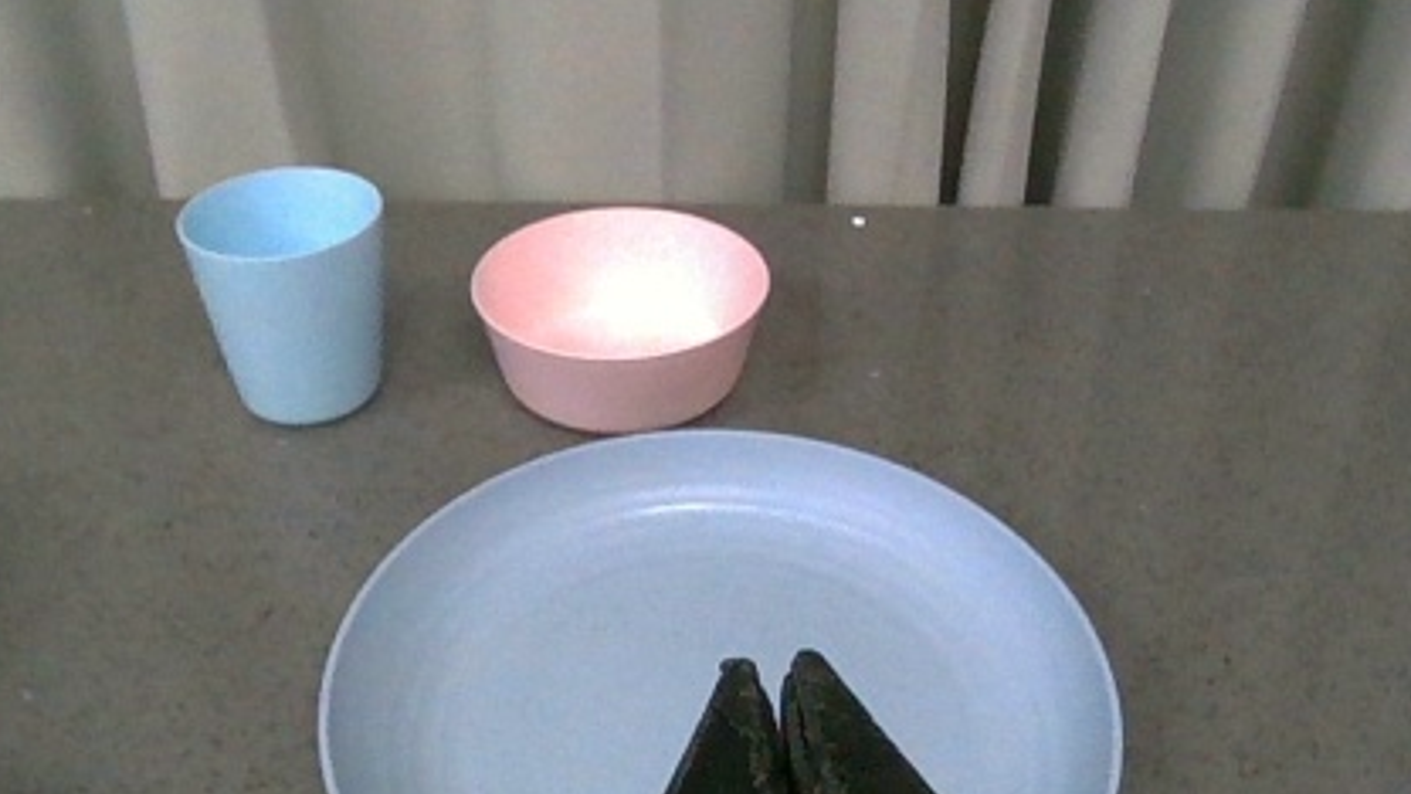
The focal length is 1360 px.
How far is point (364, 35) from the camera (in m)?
0.70
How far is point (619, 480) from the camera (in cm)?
48.1
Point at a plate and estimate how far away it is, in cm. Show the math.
Position in the image: (530, 653)
Edge pixels: (322, 770), (1090, 629)
Apparent size = sqrt((1090 - 322)^2 + (770 - 629)^2) = 781 px
Physical size: about 22.6 cm
Depth = focal length * physical size / apparent size = 1360 * 22.6 / 781 = 39.4 cm
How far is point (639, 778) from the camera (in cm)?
38.7
